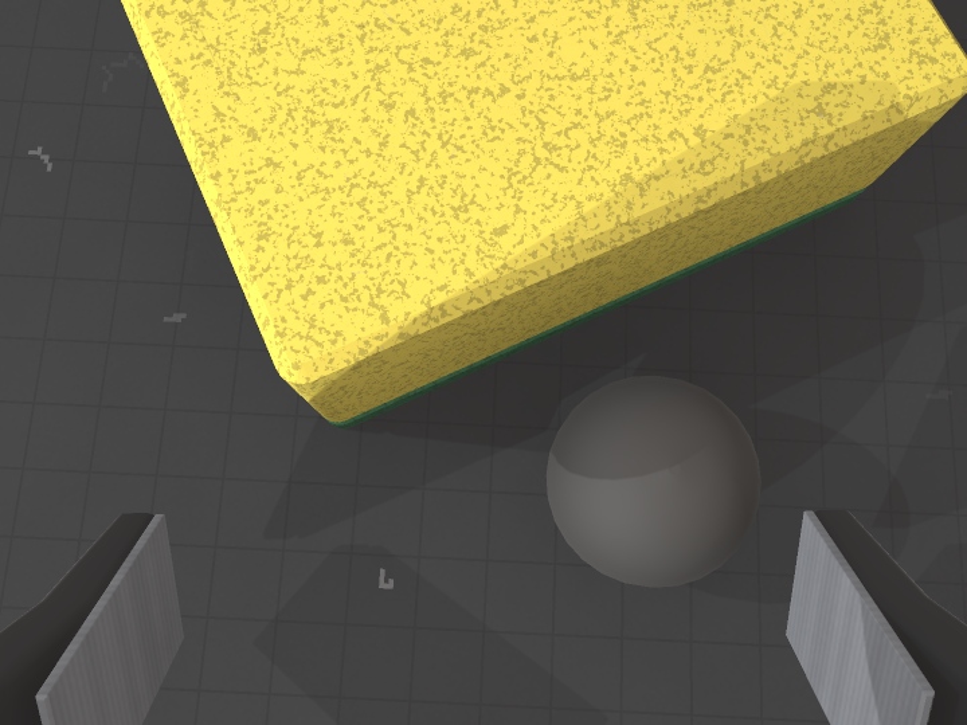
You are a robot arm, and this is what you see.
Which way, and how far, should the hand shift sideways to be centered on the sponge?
0.004 m right
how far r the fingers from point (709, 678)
roughly 0.043 m
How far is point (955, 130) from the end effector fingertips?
roughly 0.117 m
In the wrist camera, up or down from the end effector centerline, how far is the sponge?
0.056 m up
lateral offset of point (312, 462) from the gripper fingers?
0.028 m left
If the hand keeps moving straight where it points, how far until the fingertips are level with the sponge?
roughly 0.011 m
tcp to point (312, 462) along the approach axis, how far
roughly 0.025 m
